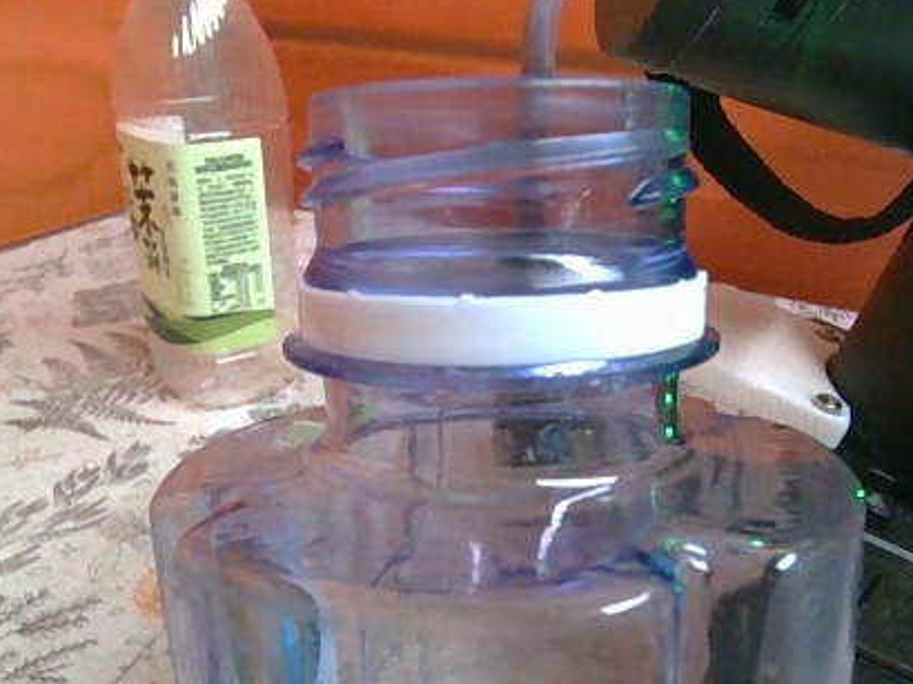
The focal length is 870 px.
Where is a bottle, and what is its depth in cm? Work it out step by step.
Location: (201, 99)
Edges: (120, 157), (289, 145)
Apparent size = sqrt((289 - 120)**2 + (157 - 145)**2) = 169 px
True size ~ 6.7 cm
Distance from the camera = focal length * true size / apparent size = 870 * 6.7 / 169 = 34.5 cm
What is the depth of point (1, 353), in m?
0.431
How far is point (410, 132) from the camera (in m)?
0.069
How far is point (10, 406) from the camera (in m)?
0.384
